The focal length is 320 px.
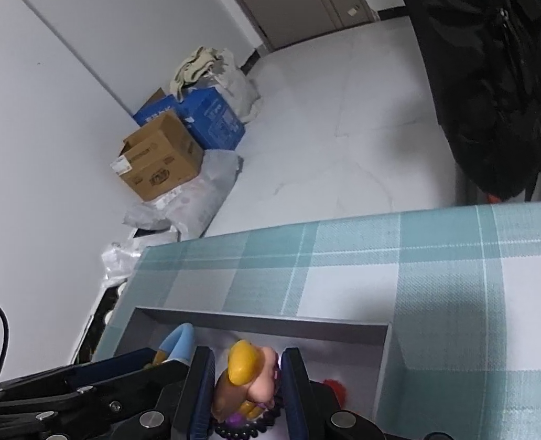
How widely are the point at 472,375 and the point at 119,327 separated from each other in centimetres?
32.7

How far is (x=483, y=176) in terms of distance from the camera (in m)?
0.35

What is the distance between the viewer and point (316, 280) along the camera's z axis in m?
0.24

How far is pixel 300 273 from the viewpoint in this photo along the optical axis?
249mm

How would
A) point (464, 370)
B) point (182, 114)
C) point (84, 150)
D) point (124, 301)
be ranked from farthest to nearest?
point (182, 114), point (84, 150), point (124, 301), point (464, 370)

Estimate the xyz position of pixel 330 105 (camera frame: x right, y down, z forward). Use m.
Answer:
(0.256, -0.492, 1.302)

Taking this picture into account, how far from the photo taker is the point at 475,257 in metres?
0.18

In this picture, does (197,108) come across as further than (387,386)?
Yes

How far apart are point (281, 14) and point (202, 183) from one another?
171.5 centimetres

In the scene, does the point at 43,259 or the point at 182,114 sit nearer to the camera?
the point at 43,259

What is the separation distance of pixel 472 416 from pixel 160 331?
0.725 feet

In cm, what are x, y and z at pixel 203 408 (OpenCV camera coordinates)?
(-1.9, 5.5, 8.2)

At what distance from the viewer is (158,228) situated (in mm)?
1144

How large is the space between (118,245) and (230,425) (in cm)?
102.6

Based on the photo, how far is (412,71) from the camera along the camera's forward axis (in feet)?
4.02

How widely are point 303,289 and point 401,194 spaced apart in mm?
677

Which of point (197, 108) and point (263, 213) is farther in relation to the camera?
point (197, 108)

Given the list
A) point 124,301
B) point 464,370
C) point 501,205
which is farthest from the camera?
point 124,301

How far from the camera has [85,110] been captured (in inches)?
41.69

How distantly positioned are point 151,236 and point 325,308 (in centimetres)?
100.3

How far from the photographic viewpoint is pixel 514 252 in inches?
6.65

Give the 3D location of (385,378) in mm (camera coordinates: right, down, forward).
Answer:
(47, 60, 111)

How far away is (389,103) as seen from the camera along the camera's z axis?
1128 mm
